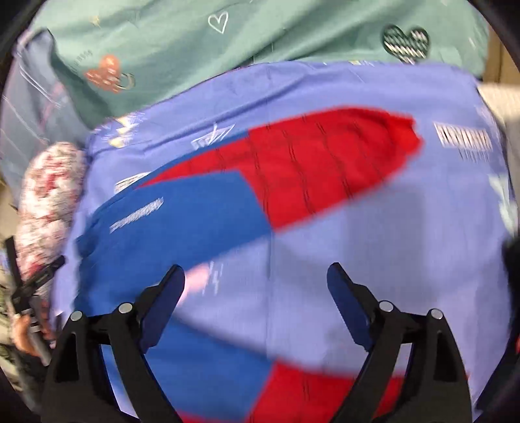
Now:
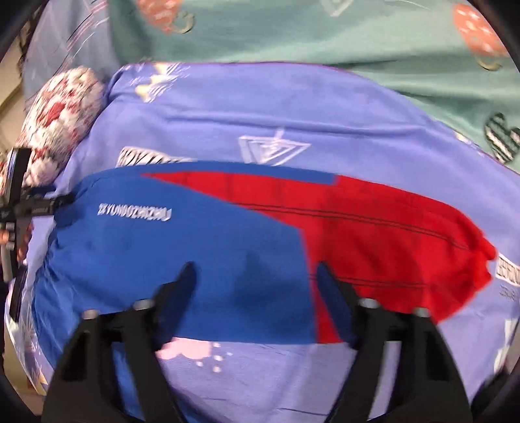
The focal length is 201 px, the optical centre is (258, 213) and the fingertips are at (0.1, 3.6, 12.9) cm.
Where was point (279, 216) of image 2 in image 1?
[224, 168]
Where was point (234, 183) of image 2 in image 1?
[192, 163]
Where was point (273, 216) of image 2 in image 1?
[220, 169]
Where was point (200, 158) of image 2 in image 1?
[169, 161]
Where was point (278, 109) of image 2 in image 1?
[211, 112]
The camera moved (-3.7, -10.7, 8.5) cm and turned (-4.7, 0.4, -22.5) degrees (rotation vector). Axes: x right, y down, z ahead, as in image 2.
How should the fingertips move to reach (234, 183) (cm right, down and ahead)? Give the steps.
In image 1: (192, 163)
Lens distortion: too large to triangulate
Depth by eye ≈ 20.1 cm
Right of the camera = (x − centre x) × depth / focal length = (234 − 258) × 20.1 / 201 = -2.4 cm
Down from the camera = (y − centre y) × depth / focal length = (183 − 213) × 20.1 / 201 = -3.0 cm
From the fingertips = (right, down, depth) − fingertips = (-2.4, -3.0, 20.1) − (0.1, 3.6, 12.9) = (-2.5, -6.6, 7.2) cm
Would closing now pinch that exact spot? no
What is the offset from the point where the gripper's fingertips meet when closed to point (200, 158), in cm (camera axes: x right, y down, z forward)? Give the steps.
In image 1: (169, 161)
Lens distortion: too large to triangulate
Depth by eye ≈ 24.3 cm
Right of the camera ≈ -7.4 cm
Down from the camera ≈ -7.0 cm
From the fingertips = (right, down, depth) − fingertips = (-7.4, -7.0, 24.3) − (0.1, 3.6, 12.9) = (-7.5, -10.6, 11.4) cm
Would closing now pinch that exact spot? no
